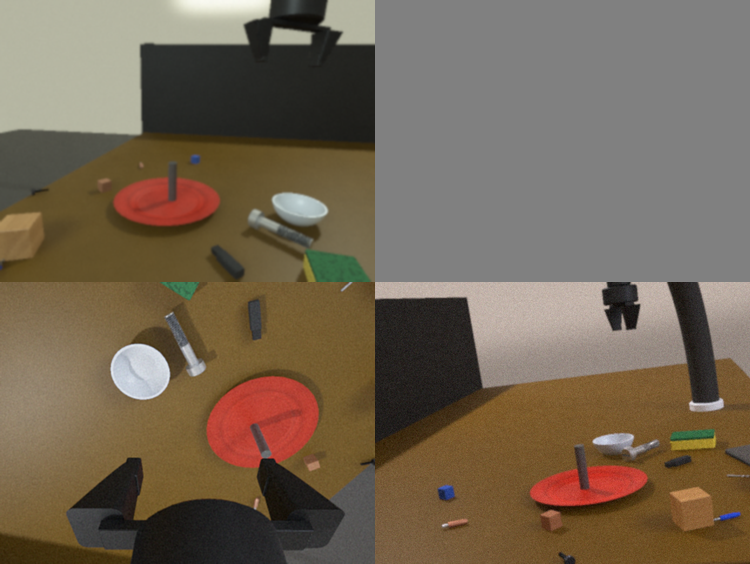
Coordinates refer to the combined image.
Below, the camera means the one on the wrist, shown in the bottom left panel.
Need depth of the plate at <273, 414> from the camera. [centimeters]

The plate at <273, 414> sits about 44.9cm away.

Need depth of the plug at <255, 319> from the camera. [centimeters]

The plug at <255, 319> sits about 34.5cm away.

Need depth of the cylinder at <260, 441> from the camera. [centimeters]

The cylinder at <260, 441> sits about 41.6cm away.

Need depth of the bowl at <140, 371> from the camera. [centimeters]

The bowl at <140, 371> sits about 39.5cm away.

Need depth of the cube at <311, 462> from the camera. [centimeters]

The cube at <311, 462> sits about 49.9cm away.

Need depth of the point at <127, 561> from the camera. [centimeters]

The point at <127, 561> sits about 74.9cm away.

